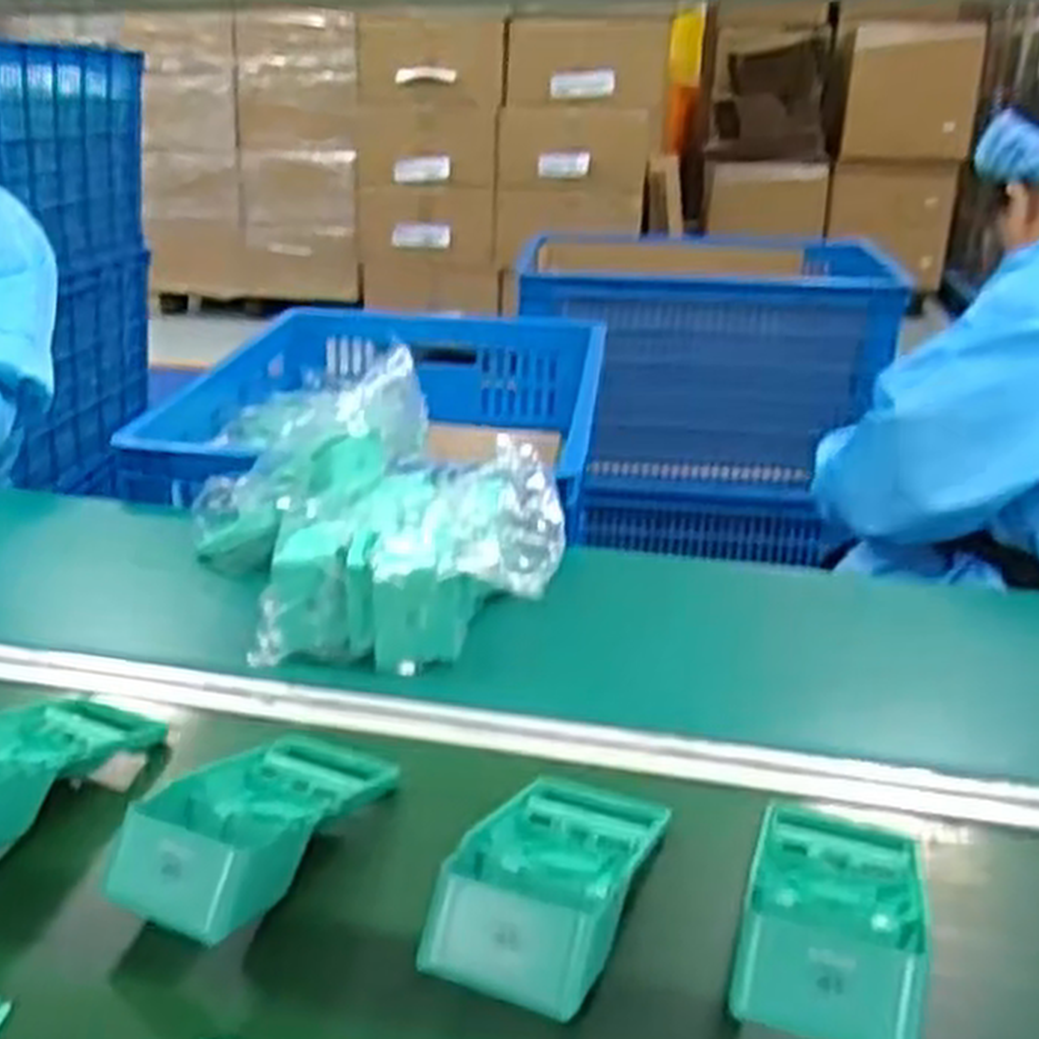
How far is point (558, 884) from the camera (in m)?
0.594
